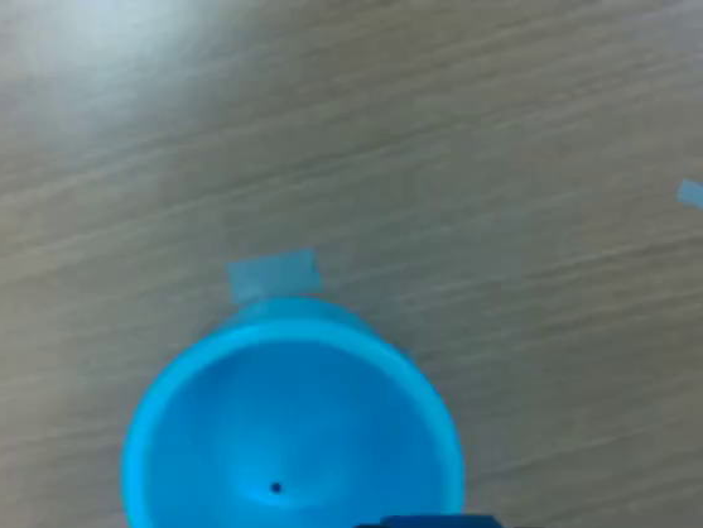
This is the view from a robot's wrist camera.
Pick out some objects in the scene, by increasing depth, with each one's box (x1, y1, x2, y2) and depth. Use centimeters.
1. blue tape piece: [678, 179, 703, 208], 28.1 cm
2. blue tape piece: [227, 249, 322, 304], 28.7 cm

